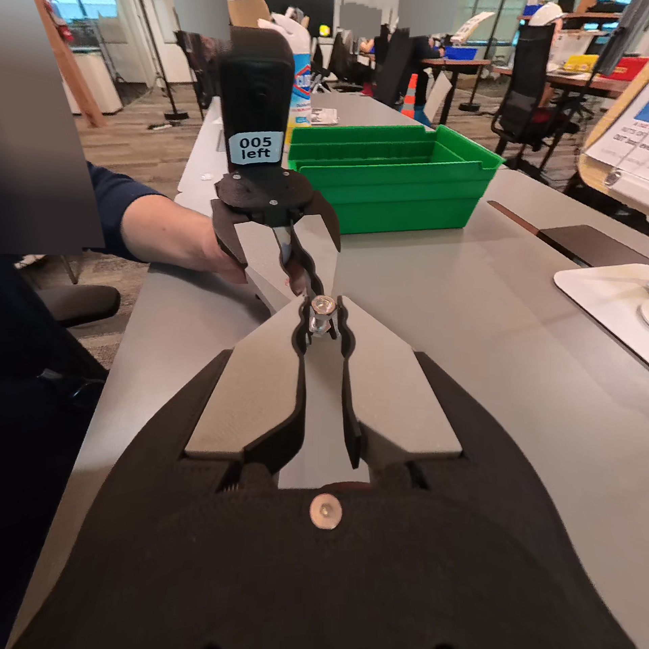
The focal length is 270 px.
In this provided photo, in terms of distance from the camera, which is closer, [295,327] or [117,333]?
[295,327]

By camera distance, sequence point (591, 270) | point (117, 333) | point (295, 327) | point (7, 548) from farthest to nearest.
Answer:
point (117, 333) > point (591, 270) > point (7, 548) > point (295, 327)

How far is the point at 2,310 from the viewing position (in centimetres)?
23.3

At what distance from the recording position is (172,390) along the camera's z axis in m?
0.241

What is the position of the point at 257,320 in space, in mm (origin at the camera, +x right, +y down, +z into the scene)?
(-74, -4, 302)

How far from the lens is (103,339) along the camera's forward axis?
1266 millimetres

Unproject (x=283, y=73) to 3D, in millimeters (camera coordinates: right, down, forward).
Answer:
(-25, -150, 163)

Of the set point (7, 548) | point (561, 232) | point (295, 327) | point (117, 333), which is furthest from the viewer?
point (117, 333)

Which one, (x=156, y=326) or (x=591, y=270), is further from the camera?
(x=591, y=270)

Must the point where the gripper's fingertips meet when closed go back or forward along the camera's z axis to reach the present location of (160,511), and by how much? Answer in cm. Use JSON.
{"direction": "back", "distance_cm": 10.0}

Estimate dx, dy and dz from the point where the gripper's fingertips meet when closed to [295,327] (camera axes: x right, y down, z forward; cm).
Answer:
(-1.1, 1.6, -4.6)

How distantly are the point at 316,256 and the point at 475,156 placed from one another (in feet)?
1.307

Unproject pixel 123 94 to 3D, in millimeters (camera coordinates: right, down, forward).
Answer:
(-3596, -4115, 4864)

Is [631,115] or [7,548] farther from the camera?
[631,115]

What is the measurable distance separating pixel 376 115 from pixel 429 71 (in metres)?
4.217

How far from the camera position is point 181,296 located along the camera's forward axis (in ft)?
1.075

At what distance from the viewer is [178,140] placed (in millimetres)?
3464

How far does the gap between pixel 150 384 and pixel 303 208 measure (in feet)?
0.671

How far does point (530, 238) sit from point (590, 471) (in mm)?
357

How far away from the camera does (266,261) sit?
179 millimetres

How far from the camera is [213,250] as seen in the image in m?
0.271

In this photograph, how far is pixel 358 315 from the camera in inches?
4.56

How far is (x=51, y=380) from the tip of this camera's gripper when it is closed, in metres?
0.284

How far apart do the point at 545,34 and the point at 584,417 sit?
2.869 metres

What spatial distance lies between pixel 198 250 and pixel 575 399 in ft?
1.317

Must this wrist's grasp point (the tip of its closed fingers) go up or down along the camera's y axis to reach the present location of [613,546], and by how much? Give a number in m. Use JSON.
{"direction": "down", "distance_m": 0.154}

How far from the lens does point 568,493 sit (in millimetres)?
190
